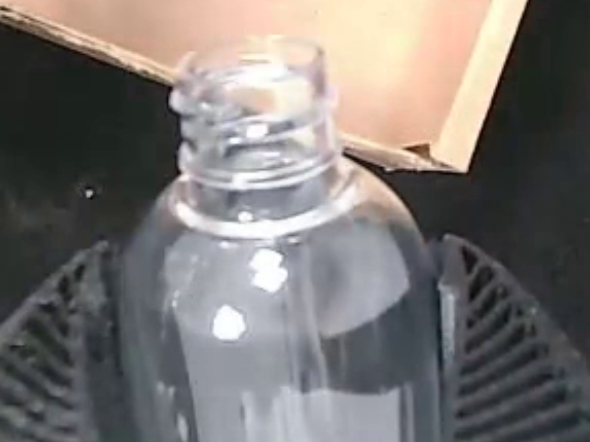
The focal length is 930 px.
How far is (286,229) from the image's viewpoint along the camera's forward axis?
0.113 metres

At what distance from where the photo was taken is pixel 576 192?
21.7 cm

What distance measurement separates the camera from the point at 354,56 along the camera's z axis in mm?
211

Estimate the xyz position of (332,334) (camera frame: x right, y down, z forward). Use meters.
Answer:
(0.004, 0.014, 0.113)

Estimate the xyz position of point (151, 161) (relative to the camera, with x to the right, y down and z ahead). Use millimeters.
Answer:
(-33, -13, 211)

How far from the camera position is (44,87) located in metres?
0.209

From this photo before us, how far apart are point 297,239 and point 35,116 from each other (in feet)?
0.379

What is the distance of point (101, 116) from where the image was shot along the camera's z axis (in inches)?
8.26

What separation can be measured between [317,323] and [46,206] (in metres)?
0.114

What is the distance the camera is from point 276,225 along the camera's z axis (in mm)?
113

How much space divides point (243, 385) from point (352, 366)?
0.013m

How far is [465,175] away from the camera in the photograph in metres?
0.216

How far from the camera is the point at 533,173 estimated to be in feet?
0.710

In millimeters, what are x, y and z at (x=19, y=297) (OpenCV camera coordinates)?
(-61, 17, 210)

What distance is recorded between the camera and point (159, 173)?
211mm
